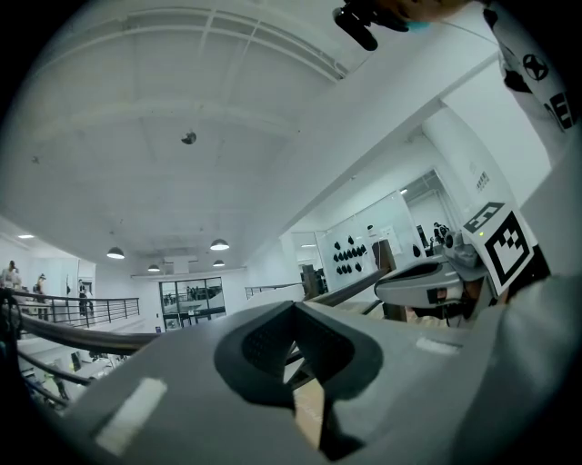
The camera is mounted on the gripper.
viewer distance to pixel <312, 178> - 1.91 m
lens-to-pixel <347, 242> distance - 3.76 m
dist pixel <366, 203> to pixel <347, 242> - 1.21 m
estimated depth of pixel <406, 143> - 2.17 m
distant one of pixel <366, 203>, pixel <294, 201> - Pixel <366, 203>
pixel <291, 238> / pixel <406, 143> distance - 3.57 m
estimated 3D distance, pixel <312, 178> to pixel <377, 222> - 2.16 m
